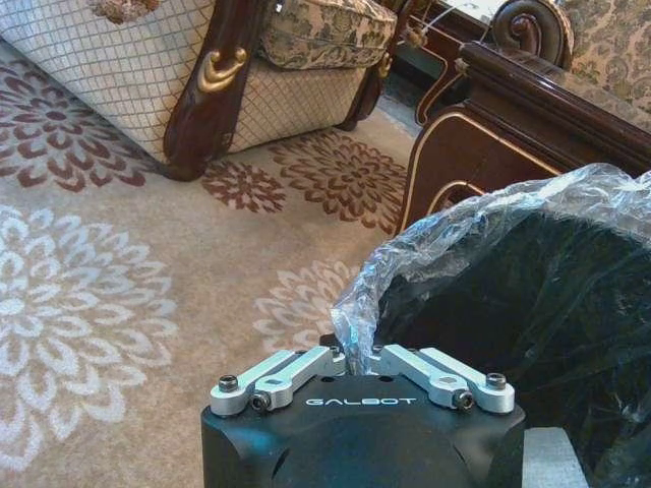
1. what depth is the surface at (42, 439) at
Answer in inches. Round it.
18
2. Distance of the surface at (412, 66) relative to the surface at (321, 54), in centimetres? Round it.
194
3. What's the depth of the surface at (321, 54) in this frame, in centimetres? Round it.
97
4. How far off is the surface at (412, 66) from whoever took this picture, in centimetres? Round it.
266
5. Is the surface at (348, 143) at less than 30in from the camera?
No
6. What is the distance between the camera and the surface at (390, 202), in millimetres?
1255
